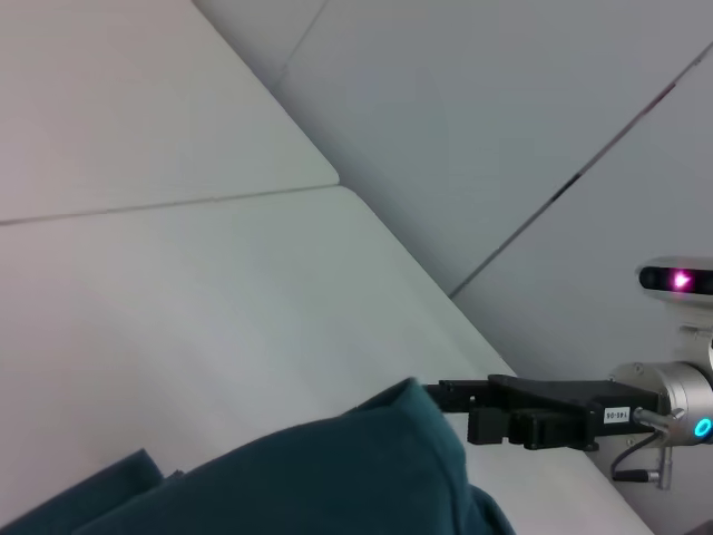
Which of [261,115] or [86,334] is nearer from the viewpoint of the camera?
[86,334]

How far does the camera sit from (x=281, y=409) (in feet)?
1.748

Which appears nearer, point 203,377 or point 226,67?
point 203,377

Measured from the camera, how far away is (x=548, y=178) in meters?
0.780

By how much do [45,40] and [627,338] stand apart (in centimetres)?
69.5

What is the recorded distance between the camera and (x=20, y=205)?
51.6cm

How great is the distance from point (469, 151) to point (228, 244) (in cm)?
33.9

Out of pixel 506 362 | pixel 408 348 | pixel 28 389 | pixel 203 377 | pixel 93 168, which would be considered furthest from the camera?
pixel 506 362

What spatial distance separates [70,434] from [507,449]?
0.435 m

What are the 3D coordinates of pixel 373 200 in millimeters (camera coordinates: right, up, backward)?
(33, 96, -904)

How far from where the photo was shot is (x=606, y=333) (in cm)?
78.1

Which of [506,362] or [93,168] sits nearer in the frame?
[93,168]

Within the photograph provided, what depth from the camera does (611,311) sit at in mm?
774

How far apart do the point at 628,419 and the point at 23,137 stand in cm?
51.1

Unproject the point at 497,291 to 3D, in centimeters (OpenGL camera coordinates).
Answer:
(18.3, -2.4, -83.8)

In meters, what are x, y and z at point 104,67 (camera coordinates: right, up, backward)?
(-0.258, 0.216, -0.721)

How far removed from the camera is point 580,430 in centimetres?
41.6

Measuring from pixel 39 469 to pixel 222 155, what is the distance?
42.9cm

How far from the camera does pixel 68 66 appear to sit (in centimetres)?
68.2

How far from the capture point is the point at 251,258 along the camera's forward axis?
0.646 metres

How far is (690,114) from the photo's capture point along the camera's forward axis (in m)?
0.695

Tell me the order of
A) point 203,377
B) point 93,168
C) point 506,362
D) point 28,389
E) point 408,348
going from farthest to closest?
1. point 506,362
2. point 408,348
3. point 93,168
4. point 203,377
5. point 28,389

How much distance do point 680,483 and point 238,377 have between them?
1.786 ft
